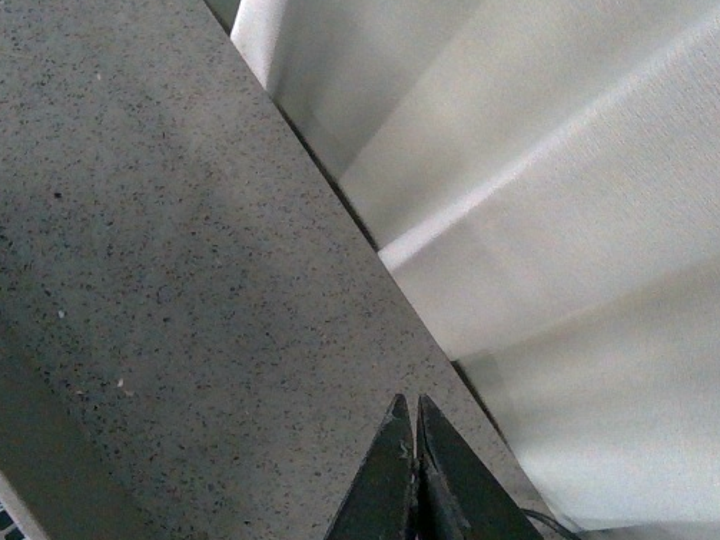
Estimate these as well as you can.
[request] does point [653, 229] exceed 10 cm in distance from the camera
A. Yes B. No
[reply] A
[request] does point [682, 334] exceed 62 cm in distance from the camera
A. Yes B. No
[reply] B
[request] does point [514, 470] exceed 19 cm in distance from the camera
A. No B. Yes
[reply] B
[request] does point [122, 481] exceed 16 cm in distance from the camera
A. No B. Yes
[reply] B
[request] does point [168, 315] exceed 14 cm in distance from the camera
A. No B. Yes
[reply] B
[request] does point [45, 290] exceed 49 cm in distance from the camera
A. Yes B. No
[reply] B
